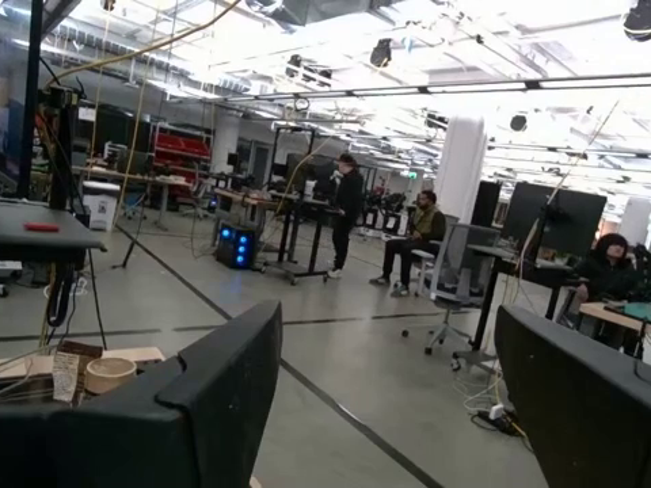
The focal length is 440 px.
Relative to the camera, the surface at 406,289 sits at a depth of 5.43m.
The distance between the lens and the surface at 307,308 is 4.36m.
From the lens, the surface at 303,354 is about 3.26m away.
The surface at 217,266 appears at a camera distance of 5.26m.
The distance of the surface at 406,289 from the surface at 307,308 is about 1.60m.
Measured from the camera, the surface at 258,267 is 5.50m away.
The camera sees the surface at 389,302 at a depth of 5.03m.
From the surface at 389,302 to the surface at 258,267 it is 1.68m.
